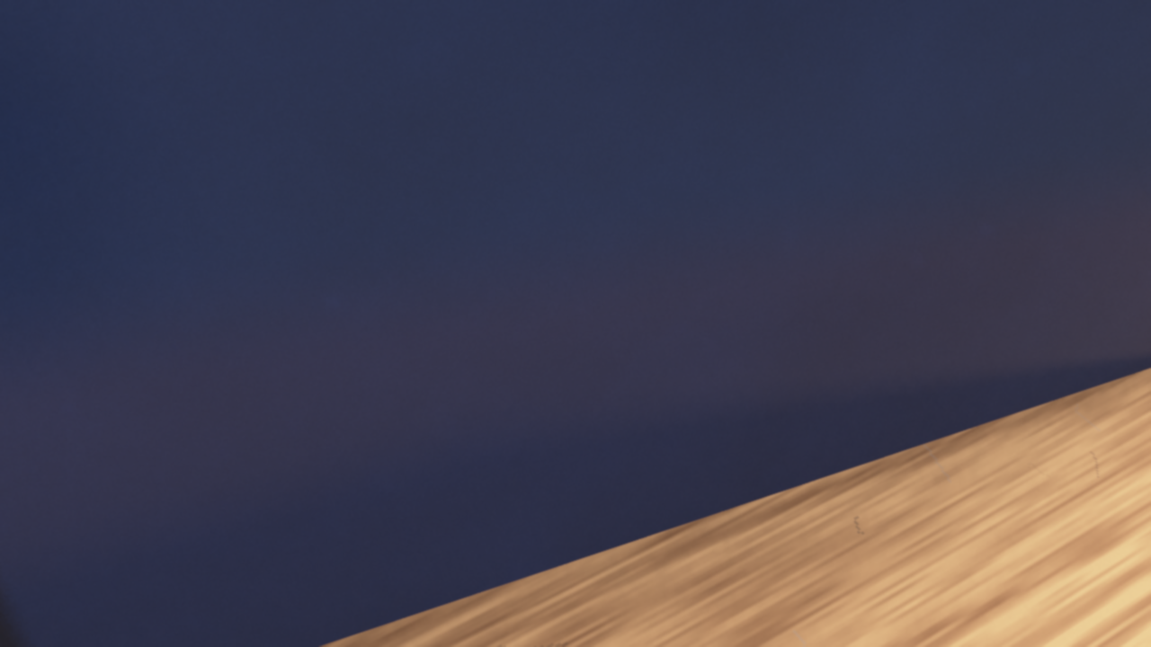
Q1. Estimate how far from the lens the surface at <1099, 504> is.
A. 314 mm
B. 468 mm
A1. A

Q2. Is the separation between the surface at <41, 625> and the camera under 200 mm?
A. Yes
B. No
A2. B

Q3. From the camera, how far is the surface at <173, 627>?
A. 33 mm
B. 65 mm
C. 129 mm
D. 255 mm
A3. D

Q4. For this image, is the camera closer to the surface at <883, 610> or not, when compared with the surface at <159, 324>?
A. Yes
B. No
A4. B

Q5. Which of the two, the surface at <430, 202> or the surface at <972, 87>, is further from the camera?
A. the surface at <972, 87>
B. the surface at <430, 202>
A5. A

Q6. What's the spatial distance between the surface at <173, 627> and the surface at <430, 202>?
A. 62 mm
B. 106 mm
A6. B

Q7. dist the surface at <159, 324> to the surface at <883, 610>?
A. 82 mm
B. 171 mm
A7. B

